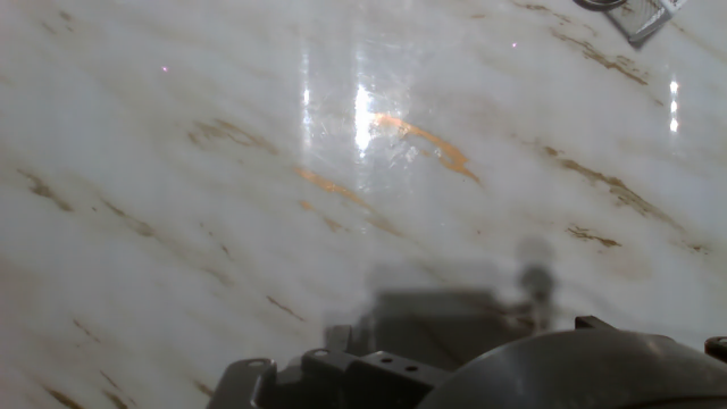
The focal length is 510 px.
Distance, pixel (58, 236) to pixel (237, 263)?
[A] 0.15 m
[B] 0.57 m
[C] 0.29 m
[A]
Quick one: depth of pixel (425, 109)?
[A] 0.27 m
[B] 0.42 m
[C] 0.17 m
[B]
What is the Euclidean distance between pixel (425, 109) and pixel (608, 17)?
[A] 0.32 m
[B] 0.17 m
[B]
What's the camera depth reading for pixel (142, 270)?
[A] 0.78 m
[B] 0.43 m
[B]
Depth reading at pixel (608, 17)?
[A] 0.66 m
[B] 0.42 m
[B]
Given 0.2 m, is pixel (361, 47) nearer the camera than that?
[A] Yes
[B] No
[B]
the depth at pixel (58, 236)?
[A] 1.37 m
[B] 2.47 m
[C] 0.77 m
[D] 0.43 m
[D]
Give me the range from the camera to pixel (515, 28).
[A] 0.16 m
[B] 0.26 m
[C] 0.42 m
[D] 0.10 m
[C]
